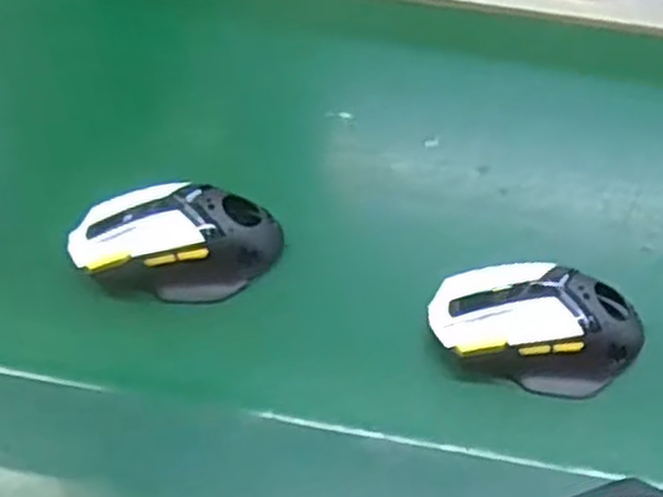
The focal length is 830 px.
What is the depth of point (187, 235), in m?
0.47
